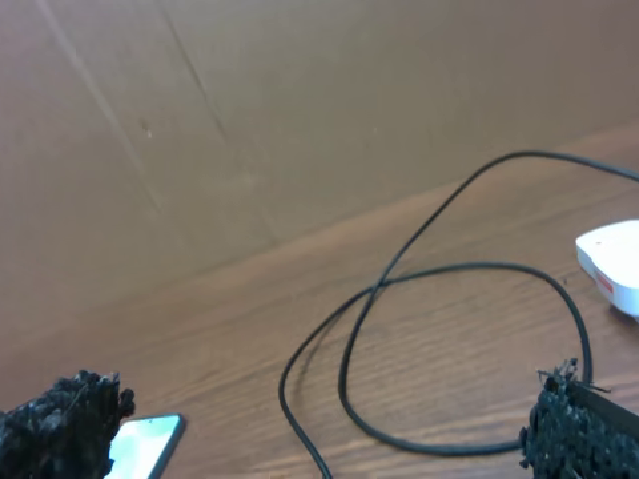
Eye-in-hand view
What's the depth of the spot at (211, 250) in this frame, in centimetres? 68.3 centimetres
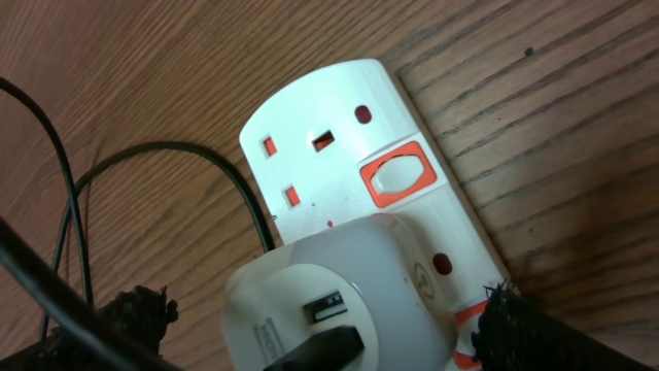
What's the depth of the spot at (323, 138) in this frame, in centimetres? 12.3 centimetres
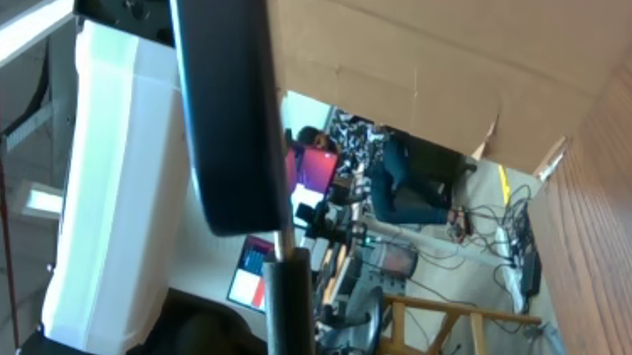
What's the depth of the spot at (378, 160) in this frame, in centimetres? 350.8 centimetres
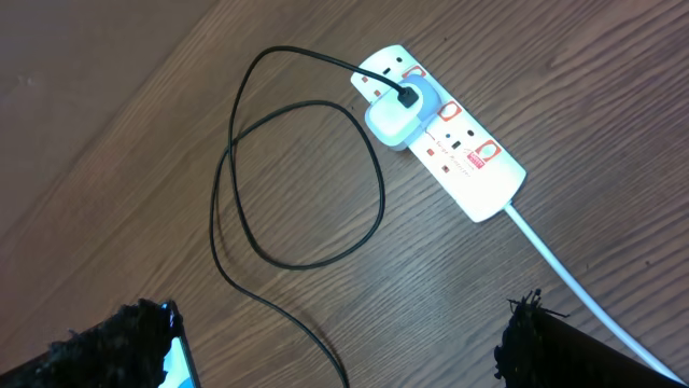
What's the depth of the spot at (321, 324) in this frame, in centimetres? 39.6 centimetres
